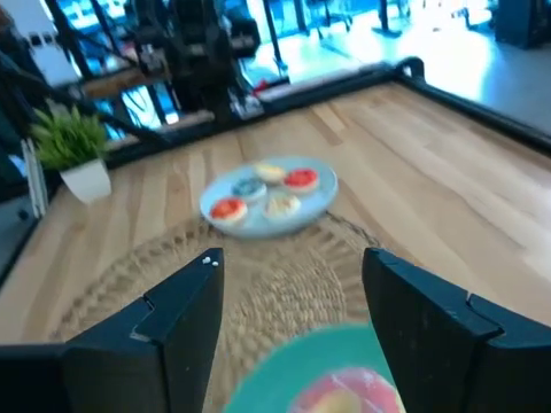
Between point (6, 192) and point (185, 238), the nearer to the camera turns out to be point (185, 238).
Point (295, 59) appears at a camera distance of 4.001 metres.
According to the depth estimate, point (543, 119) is 2.041 metres from the camera.
